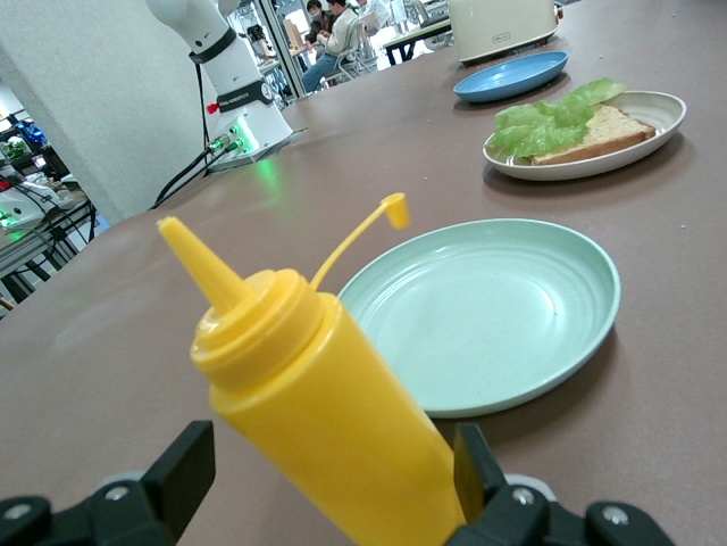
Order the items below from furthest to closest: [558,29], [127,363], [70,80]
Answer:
[558,29], [70,80], [127,363]

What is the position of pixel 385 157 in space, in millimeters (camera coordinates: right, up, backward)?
(30, 188, -702)

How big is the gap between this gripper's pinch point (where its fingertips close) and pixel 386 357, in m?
0.141

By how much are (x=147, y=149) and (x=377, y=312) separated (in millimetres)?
1063

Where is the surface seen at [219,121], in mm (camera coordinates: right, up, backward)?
(-353, 370, -1052)

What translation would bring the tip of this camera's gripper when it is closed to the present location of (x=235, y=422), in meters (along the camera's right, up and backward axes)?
(-0.025, 0.019, 0.044)

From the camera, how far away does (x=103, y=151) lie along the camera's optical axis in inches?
40.56

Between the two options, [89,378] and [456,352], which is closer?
[456,352]

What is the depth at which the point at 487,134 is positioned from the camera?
2.062 feet

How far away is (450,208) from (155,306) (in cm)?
36.3

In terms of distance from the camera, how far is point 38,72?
909 mm

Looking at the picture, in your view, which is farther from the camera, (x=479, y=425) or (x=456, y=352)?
(x=456, y=352)

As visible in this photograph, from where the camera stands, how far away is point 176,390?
36.5 cm

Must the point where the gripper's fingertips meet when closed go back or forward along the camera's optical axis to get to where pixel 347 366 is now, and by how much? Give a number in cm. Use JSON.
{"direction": "back", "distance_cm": 4.1}

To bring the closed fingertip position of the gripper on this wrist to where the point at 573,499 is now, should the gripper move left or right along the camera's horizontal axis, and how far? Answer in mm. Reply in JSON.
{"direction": "right", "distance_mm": 103}

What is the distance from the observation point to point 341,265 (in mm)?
451

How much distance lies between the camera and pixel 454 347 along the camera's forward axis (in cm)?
29.2

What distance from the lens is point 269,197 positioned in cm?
73.6

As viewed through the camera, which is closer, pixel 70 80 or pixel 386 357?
pixel 386 357

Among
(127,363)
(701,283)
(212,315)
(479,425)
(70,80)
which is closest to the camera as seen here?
(212,315)

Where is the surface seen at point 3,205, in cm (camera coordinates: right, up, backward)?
(-120.5, 23.2, -144.8)

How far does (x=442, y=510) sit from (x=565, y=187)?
37.0 cm

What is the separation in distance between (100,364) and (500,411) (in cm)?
40.3

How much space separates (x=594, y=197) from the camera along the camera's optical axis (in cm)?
39.7

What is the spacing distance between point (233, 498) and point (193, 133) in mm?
1306

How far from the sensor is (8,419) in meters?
0.421

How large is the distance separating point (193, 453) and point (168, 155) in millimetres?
1265
